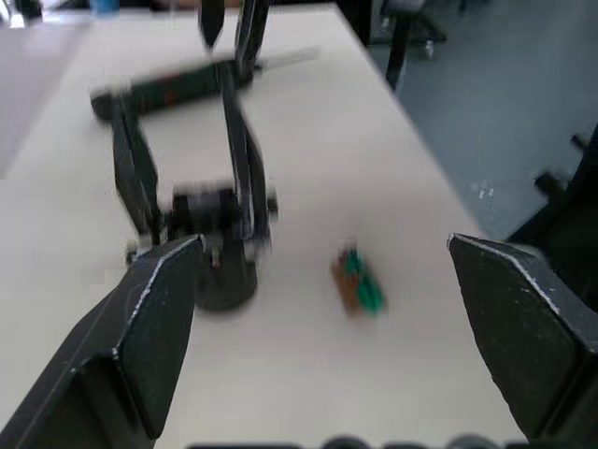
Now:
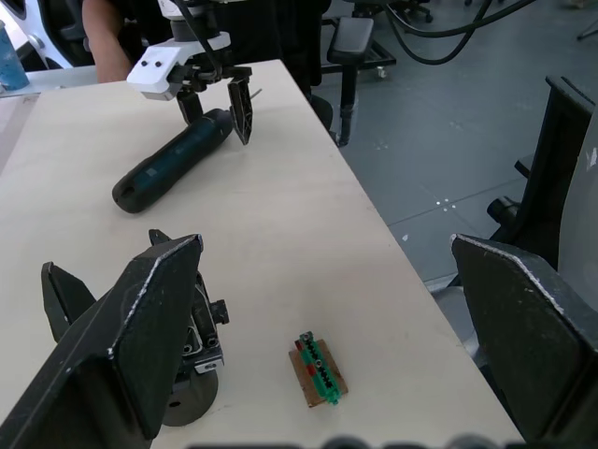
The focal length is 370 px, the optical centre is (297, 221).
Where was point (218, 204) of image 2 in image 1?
[266, 131]
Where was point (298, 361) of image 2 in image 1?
[340, 275]
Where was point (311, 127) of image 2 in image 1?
[364, 71]
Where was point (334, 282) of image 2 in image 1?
[380, 210]
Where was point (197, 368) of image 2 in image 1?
[245, 251]
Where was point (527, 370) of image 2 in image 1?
on the gripper
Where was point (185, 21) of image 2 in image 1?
out of view
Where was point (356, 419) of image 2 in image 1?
[394, 332]
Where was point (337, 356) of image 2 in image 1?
[379, 276]
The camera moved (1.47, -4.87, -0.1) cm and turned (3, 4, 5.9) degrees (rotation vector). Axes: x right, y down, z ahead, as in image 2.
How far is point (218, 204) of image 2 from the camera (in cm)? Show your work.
Match in image 1: (266, 131)
Lens distortion: small
Without the rotation = (266, 131) rotated by (-3, -4, -5.9) degrees = (232, 155)
Shift in y = 155 - 204 = -49 px
Pixels from centre = 155 - 221 = -66 px
Depth = (focal length * move down - pixels from centre * move ahead) / shift = (370 * (-4.87) - (-66) * (-0.1)) / (-49) = (-1801.9 - 6.6) / (-49) = -1808.5 / (-49) = 36.9 cm
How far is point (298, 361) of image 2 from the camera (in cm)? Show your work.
Match in image 1: (340, 275)
Lens distortion: small
Without the rotation = (340, 275) rotated by (-3, -4, -5.9) degrees = (321, 291)
Shift in y = 291 - 361 = -70 px
Pixels from centre = 291 - 221 = 70 px
Depth = (focal length * move down - pixels from centre * move ahead) / shift = (370 * (-4.87) - 70 * (-0.1)) / (-70) = (-1801.9 - (-7)) / (-70) = -1794.9 / (-70) = 25.6 cm
